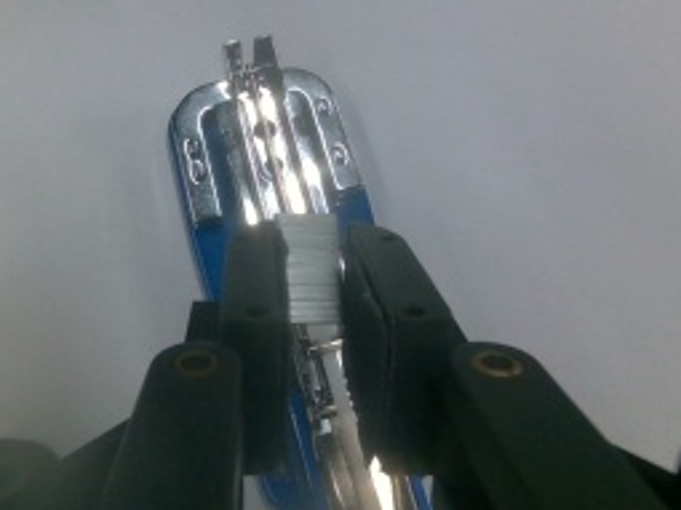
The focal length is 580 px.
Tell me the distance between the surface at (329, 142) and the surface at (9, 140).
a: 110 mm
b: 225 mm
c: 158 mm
a
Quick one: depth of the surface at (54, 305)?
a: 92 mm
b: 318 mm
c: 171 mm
c
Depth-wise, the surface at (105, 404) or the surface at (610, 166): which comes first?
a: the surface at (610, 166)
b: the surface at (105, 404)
b
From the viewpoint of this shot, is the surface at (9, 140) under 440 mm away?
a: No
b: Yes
b
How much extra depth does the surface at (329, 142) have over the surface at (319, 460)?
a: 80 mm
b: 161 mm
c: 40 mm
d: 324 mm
c
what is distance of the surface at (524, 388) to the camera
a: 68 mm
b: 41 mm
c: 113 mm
a
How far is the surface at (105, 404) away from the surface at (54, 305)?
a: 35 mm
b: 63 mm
a
